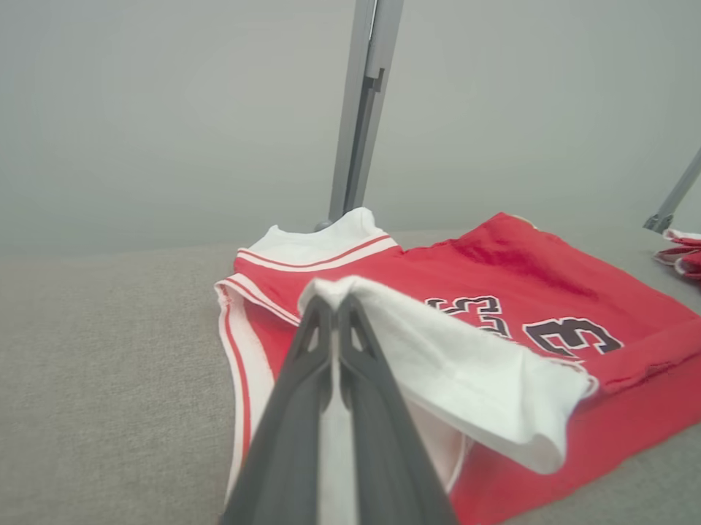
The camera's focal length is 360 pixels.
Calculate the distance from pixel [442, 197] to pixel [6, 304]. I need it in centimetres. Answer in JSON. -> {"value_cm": 69.2}
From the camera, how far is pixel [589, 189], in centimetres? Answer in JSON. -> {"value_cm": 89.0}
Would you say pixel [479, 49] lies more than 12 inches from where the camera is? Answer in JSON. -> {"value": true}
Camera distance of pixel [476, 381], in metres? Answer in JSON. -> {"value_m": 0.129}
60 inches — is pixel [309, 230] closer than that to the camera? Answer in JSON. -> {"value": true}
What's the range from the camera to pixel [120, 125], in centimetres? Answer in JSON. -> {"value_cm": 47.3}
